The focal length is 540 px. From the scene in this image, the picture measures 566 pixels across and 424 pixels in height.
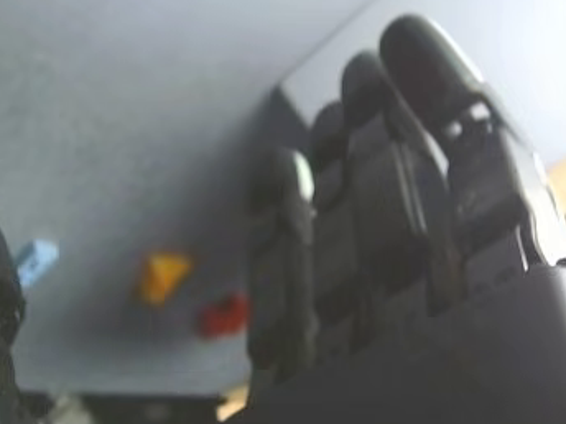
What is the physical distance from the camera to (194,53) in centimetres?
29.7

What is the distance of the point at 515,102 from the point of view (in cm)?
26.0

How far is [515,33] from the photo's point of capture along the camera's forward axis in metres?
0.273

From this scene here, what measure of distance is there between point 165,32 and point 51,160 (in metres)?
0.094

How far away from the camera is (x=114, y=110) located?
299mm

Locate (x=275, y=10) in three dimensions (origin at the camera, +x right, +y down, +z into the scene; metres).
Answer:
(-0.004, -0.106, 0.300)

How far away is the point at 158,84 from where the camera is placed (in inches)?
11.82

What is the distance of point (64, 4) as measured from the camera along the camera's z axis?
0.813ft

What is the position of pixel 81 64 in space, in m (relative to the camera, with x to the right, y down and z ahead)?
(-0.096, -0.070, 0.272)

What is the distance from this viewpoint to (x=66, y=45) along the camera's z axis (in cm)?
26.1

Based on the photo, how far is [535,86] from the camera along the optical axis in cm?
25.9

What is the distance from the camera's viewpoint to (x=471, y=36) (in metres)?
0.284

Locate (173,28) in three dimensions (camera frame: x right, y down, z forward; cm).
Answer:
(-5.4, -9.0, 28.0)
